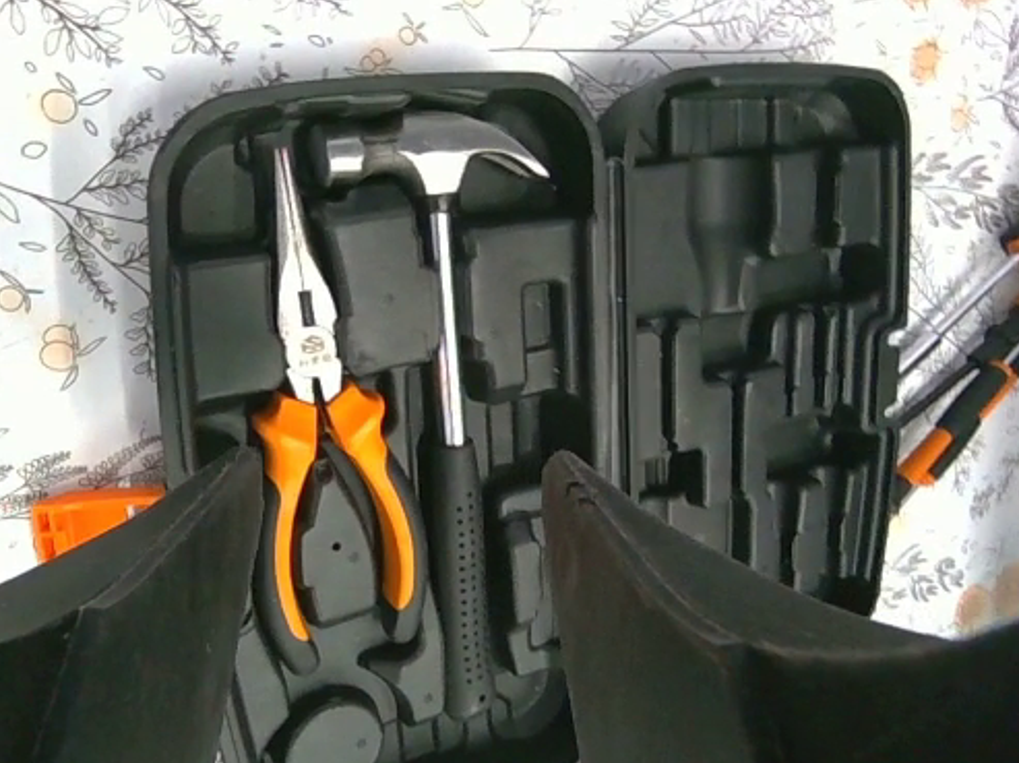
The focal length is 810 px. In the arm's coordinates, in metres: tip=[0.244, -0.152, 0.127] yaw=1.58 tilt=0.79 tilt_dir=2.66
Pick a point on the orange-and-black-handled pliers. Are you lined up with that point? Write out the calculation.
Orange-and-black-handled pliers: pixel (286, 424)
Spot straight below the gripper: (267, 372)
Error right in the picture ≈ 0.006 m
Error up in the picture ≈ -0.016 m
Picture right, in the arm's axes = (cos(yaw), sin(yaw)) = (cos(1.58), sin(1.58)) = (-0.009, 1.000)
Picture up, in the arm's axes = (-sin(yaw), cos(yaw)) = (-1.000, -0.009)
Move = error right * picture right + error up * picture up = 0.006 * (-0.009, 1.000) + (-0.016) * (-1.000, -0.009) = (0.016, 0.006) m
New position = tip + move = (0.244, -0.152) + (0.016, 0.006) = (0.260, -0.146) m
Distance to move = sqrt(0.016^2 + 0.006^2) = 0.017 m
Lined up (within 0.02 m)? 0.017 < 0.02, so yes
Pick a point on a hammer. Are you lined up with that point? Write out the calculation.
Hammer: pixel (428, 154)
Spot straight below the gripper: (267, 372)
Error right in the picture ≈ 0.052 m
Error up in the picture ≈ 0.062 m
Picture right, in the arm's axes = (cos(yaw), sin(yaw)) = (cos(1.58), sin(1.58)) = (-0.009, 1.000)
Picture up, in the arm's axes = (-sin(yaw), cos(yaw)) = (-1.000, -0.009)
Move = error right * picture right + error up * picture up = 0.052 * (-0.009, 1.000) + 0.062 * (-1.000, -0.009) = (-0.062, 0.051) m
New position = tip + move = (0.244, -0.152) + (-0.062, 0.051) = (0.182, -0.101) m
Distance to move = sqrt((-0.062)^2 + 0.051^2) = 0.080 m
Lined up (within 0.02 m)? 0.080 >= 0.02, so no
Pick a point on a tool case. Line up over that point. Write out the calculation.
Tool case: pixel (683, 304)
Spot straight below the gripper: (267, 372)
Error right in the picture ≈ 0.162 m
Error up in the picture ≈ 0.010 m
Picture right, in the arm's axes = (cos(yaw), sin(yaw)) = (cos(1.58), sin(1.58)) = (-0.009, 1.000)
Picture up, in the arm's axes = (-sin(yaw), cos(yaw)) = (-1.000, -0.009)
Move = error right * picture right + error up * picture up = 0.162 * (-0.009, 1.000) + 0.010 * (-1.000, -0.009) = (-0.011, 0.162) m
New position = tip + move = (0.244, -0.152) + (-0.011, 0.162) = (0.233, 0.010) m
Distance to move = sqrt((-0.011)^2 + 0.162^2) = 0.162 m
Lined up already (within 0.02 m)? 0.162 >= 0.02, so no
